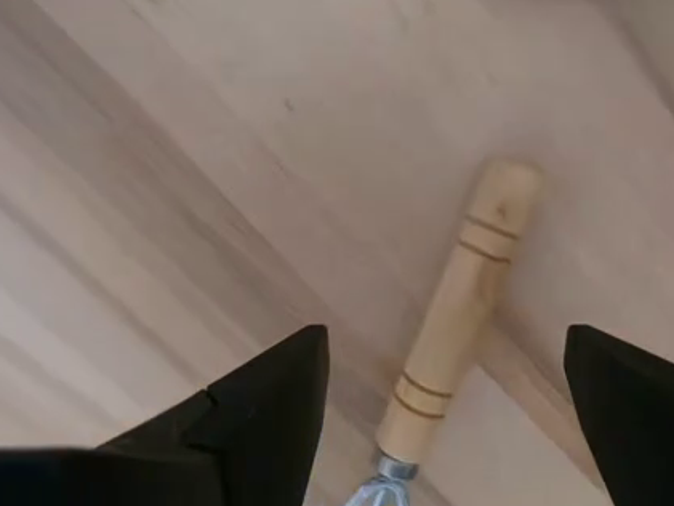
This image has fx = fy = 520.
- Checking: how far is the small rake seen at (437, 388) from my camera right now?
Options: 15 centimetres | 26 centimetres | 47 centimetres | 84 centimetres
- 15 centimetres
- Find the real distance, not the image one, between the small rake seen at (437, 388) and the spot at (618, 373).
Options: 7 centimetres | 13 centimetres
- 7 centimetres
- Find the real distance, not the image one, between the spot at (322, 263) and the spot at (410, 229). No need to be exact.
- 3 centimetres.
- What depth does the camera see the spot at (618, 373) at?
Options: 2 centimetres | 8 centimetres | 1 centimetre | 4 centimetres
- 8 centimetres
